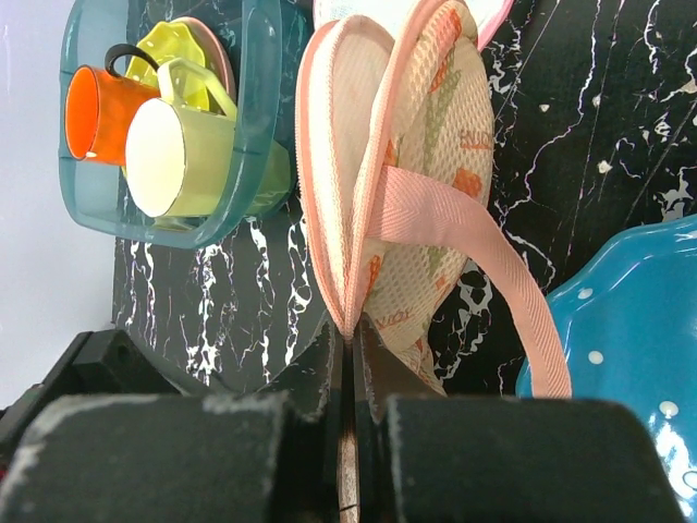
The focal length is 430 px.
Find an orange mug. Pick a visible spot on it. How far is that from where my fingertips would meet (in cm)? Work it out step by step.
Where the fingertips would meet: at (347, 321), depth: about 14.9 cm
Orange mug: at (102, 100), depth: about 37.6 cm
Ahead = object depth - fingertip depth = 37.6 - 14.9 = 22.7 cm
Right of the fingertips: about -22.1 cm
Down from the fingertips: about -16.6 cm
Distance = sqrt(ahead^2 + right^2 + down^2) = sqrt(22.7^2 + (-22.1)^2 + (-16.6)^2) = 35.8 cm
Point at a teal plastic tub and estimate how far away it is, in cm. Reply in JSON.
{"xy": [263, 33], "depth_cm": 28.1}
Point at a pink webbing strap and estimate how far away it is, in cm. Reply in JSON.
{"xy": [417, 209], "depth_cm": 12.3}
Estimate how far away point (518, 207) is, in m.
0.255
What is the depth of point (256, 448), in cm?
3.2
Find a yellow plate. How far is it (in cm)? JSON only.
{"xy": [170, 40], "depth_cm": 44.1}
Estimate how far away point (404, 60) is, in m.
0.127
